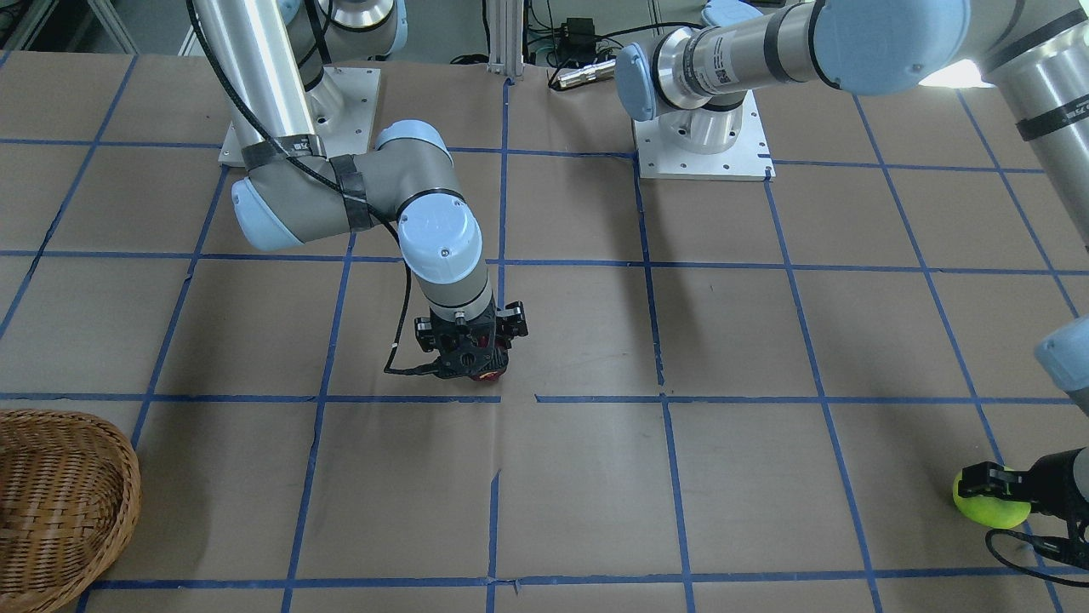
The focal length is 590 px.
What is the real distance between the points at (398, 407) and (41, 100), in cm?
93.6
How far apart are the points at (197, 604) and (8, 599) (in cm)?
20.0
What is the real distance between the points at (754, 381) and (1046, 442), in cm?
42.8
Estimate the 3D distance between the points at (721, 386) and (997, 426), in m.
0.406
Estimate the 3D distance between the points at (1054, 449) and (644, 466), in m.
0.599
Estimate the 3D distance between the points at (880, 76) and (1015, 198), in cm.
76.4
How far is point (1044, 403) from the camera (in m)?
0.890
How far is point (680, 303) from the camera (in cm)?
94.2
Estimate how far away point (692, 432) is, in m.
0.839
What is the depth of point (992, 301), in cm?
98.3
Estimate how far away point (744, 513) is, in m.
0.793
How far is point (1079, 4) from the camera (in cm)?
56.2
